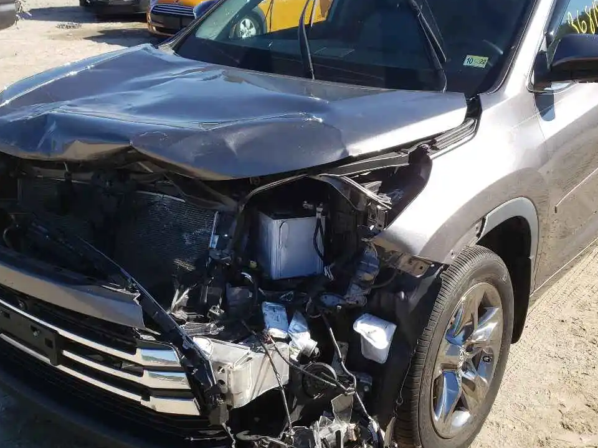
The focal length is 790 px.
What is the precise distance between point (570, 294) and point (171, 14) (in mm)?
8552

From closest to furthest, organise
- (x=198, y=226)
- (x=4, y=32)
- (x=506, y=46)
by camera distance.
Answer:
1. (x=198, y=226)
2. (x=506, y=46)
3. (x=4, y=32)

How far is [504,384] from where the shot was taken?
3787mm

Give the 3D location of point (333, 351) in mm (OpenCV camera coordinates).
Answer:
(113, 412, 2544)

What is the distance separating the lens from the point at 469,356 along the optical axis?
309 cm

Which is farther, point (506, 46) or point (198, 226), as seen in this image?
point (506, 46)

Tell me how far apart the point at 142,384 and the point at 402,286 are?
876 millimetres

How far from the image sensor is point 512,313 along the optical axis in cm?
325

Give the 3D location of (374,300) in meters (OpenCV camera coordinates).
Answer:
(0.25, 0.25, 2.57)

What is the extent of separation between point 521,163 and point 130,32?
11965 mm

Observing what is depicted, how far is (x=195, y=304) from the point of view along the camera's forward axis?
257 cm

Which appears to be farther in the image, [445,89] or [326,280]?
[445,89]

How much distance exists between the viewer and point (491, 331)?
3.16 m

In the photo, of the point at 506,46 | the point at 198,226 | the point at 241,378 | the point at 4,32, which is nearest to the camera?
the point at 241,378

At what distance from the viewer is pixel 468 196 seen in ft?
9.19

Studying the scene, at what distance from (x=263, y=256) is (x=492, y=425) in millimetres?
1521

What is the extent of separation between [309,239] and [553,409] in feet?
5.57

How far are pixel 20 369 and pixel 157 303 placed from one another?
0.84m

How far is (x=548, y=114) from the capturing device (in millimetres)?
3385

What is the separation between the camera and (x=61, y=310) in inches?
102

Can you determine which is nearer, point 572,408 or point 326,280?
point 326,280

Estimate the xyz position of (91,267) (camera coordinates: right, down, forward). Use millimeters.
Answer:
(-693, 145, 2676)

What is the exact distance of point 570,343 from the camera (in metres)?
4.20
